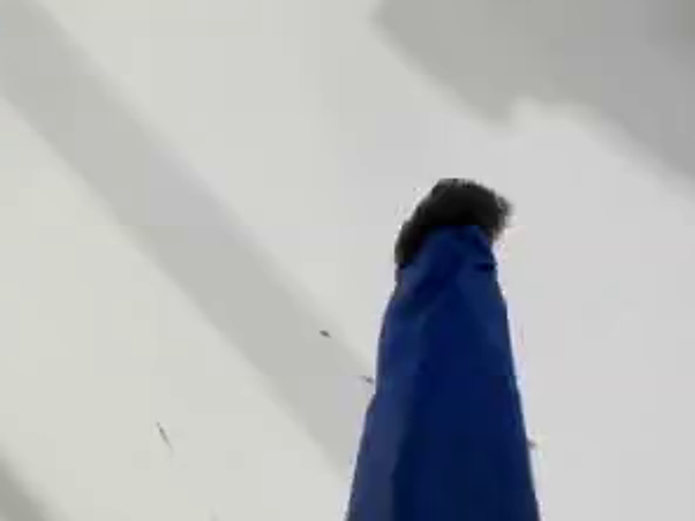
Verify: the spot at pixel (266, 233) has smaller depth from the camera than the spot at pixel (576, 43).
[A] Yes
[B] No
Answer: [B]
From the camera, how far is the spot at pixel (109, 287)?
[A] 29 centimeters
[B] 14 centimeters
Answer: [A]
How far back from the lens is the spot at pixel (226, 36)?
[A] 22 centimeters
[B] 55 centimeters
[C] 86 centimeters
[D] 35 centimeters
Answer: [A]
Checking: how far is the spot at pixel (442, 149) from my camera right now?
[A] 9 centimeters
[B] 21 centimeters
[C] 14 centimeters
Answer: [B]
How far is the spot at pixel (623, 275) from where the picture was taken?
[A] 11 centimeters
[B] 20 centimeters
Answer: [B]
how far apart the spot at pixel (17, 449) and the spot at pixel (442, 149)
[A] 20 centimeters
[B] 14 centimeters
Answer: [A]
Please verify whether the lens is less than 80 centimeters from the spot at pixel (17, 449).
[A] No
[B] Yes
Answer: [B]
